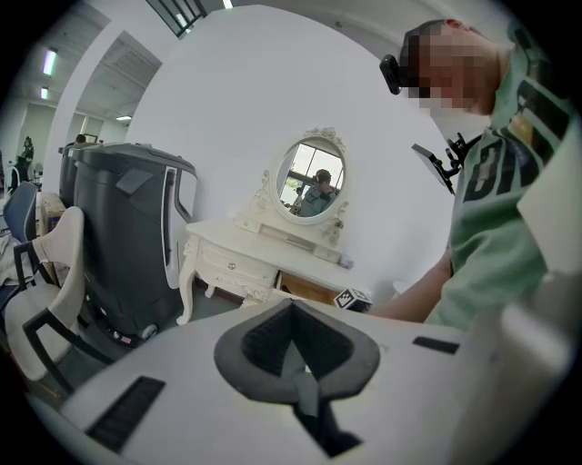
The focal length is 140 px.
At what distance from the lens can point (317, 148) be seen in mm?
878

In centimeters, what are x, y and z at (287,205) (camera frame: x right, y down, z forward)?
(-1.4, -19.7, 97.4)

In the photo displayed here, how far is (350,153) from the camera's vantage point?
0.85 metres

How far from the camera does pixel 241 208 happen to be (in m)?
0.97

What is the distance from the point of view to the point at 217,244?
0.57 meters

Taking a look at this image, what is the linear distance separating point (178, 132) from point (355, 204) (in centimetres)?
160.7

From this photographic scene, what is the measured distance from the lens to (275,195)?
3.086 ft

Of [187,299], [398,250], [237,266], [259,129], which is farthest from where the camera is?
[398,250]

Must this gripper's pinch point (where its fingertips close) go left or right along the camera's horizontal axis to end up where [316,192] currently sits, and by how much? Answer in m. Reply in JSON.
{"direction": "right", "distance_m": 0.186}

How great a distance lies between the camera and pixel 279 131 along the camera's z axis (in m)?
0.84

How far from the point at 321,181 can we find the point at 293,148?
306mm

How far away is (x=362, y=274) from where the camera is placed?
104.7 cm

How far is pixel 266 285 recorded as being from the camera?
2.125ft

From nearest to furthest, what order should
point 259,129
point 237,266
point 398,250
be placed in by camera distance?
point 237,266, point 259,129, point 398,250

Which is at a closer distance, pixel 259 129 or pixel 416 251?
pixel 259 129

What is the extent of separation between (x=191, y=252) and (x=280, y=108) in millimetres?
1116

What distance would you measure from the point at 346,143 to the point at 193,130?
1.23 meters

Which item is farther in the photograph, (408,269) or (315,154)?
(408,269)

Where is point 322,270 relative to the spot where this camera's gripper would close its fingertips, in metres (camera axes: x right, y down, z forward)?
(0.168, 0.148, 0.607)

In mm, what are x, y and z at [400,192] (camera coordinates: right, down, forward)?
(882, -327, 899)

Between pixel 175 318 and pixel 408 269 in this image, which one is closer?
pixel 175 318

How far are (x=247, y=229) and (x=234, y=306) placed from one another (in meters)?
0.82

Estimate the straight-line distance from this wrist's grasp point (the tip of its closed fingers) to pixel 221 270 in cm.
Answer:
62.0

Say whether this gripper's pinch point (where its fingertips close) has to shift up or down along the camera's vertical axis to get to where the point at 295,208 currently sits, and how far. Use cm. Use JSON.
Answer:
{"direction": "up", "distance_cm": 23.1}

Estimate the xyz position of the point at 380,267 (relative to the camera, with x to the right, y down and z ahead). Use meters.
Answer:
(0.775, 0.296, 1.034)

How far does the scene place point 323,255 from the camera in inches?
34.83

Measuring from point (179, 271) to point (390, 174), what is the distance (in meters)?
1.68
